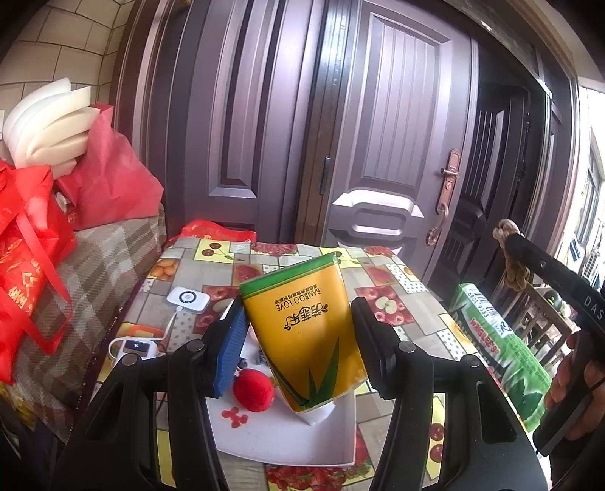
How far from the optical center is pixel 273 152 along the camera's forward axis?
0.882 metres

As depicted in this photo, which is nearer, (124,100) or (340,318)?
(340,318)

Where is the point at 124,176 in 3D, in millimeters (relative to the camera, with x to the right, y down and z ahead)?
(-463, -186, 468)

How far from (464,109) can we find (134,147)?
152.3cm

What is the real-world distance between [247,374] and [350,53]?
1.104 m

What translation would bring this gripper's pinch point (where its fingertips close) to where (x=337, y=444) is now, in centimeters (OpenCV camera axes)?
(5.8, 26.3, 12.1)

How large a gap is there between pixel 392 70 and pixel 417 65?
15.4 centimetres

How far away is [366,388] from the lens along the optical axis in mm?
361

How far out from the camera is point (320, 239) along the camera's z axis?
0.948m

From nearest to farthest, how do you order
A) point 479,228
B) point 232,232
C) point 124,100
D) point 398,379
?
point 398,379, point 124,100, point 232,232, point 479,228

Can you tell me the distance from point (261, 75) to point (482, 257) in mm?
2011

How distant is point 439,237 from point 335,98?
3.079 feet

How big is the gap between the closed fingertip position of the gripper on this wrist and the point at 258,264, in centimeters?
56.1

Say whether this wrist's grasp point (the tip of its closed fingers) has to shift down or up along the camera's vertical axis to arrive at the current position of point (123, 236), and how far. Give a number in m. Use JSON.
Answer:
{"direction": "up", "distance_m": 0.061}

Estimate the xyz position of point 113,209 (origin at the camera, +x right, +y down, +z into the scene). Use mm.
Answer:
(-479, -96, 456)

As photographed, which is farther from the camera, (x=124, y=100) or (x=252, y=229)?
(x=252, y=229)

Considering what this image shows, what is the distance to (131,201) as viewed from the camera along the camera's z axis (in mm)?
503

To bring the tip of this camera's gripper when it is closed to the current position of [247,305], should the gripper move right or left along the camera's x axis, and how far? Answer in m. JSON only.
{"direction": "left", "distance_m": 0.024}

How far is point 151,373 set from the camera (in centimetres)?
6.1

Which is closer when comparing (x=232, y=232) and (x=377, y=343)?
(x=377, y=343)

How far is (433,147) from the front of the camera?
929mm

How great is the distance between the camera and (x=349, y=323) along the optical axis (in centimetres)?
10.8

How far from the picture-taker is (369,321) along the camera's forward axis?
9.4 cm

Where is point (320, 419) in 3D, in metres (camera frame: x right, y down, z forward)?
(0.032, 0.263, 0.281)

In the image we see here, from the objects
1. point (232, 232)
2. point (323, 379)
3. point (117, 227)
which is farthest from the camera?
point (232, 232)

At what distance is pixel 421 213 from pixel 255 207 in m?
0.834

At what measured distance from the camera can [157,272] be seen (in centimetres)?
54.6
